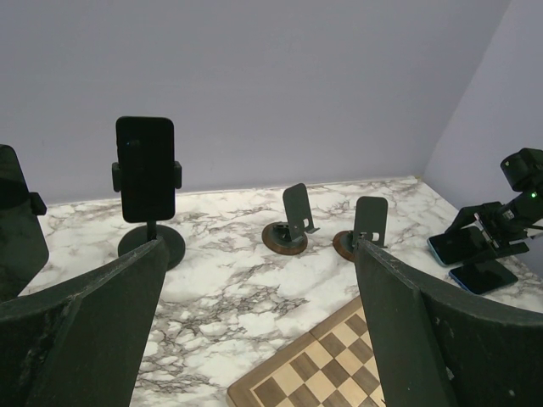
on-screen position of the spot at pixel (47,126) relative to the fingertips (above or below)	above
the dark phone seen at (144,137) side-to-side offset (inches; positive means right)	-6.2
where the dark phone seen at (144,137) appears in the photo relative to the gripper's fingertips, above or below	above
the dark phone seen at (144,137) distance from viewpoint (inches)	16.7
